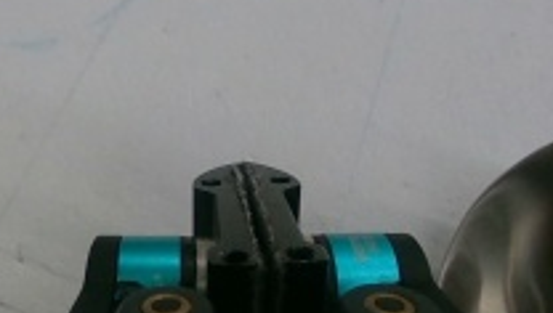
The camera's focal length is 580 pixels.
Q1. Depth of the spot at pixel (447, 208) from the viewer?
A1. It's 0.144 m away.

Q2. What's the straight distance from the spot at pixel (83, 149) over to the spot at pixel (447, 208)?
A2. They're about 0.089 m apart.

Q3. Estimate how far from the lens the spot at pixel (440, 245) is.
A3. Looks like 0.139 m.

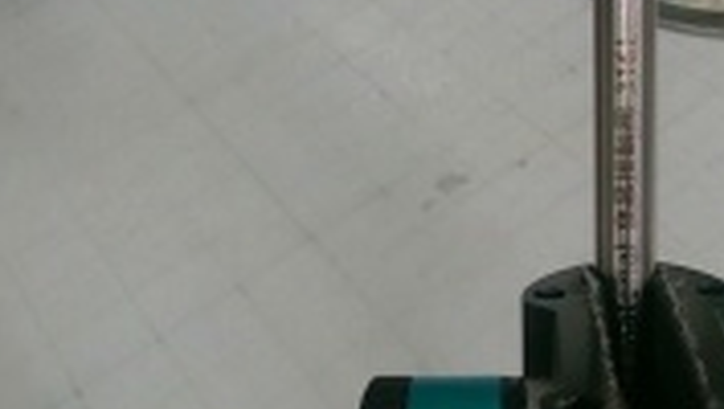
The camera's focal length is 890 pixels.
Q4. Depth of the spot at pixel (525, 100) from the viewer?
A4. It's 0.269 m away.

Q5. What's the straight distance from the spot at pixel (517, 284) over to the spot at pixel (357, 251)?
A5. They're about 0.046 m apart.

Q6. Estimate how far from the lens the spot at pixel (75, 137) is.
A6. Looks like 0.311 m.

